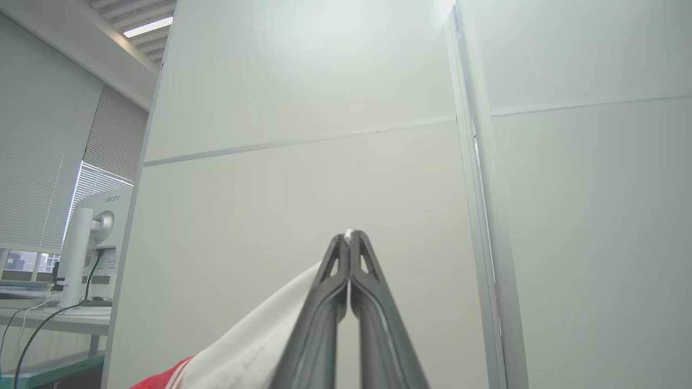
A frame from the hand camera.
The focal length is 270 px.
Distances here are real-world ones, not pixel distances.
distance from point <524, 359> to point <523, 332>?
1.5in

Find the depth of point <335, 182>.
21.1in

Q: distance between point <180, 180> and point <589, 279>?
32.4in

What's the distance from my viewpoint to point <523, 332>?
15.8in

How far does point <453, 243> sit from point <335, 182>?
9.9in

